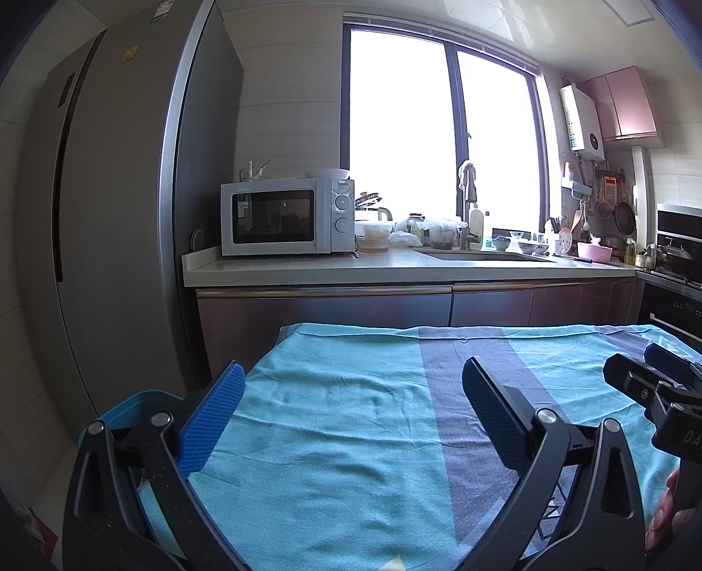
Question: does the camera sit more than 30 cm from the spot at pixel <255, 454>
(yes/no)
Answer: No

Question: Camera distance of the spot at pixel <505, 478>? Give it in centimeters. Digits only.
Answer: 16

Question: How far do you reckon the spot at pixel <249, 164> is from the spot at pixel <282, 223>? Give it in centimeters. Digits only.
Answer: 32

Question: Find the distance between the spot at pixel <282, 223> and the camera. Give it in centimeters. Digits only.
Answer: 82

